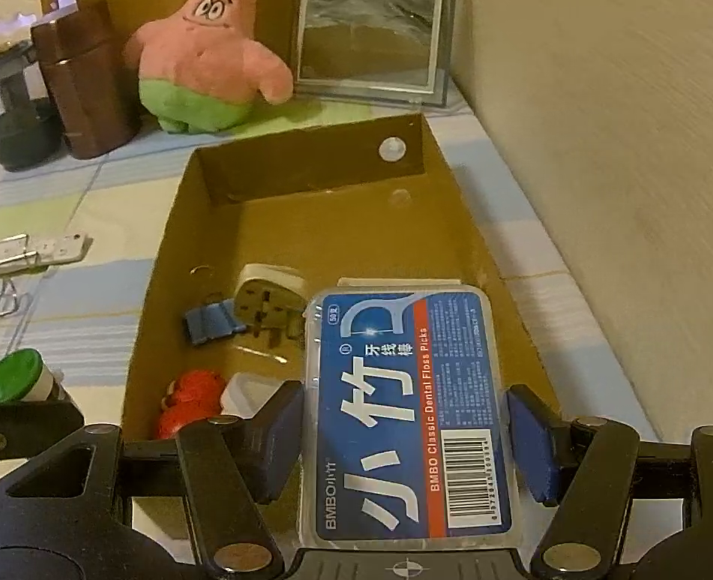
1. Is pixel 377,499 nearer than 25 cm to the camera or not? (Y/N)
Y
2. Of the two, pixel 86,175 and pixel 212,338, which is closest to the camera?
pixel 212,338
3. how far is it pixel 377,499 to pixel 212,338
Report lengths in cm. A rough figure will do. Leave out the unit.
29
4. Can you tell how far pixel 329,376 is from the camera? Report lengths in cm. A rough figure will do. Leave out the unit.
14
